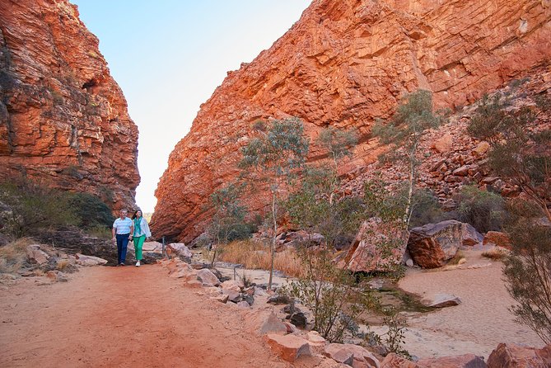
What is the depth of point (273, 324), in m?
3.576
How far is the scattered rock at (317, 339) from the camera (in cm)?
352.5
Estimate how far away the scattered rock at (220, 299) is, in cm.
496.9
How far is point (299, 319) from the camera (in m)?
5.307
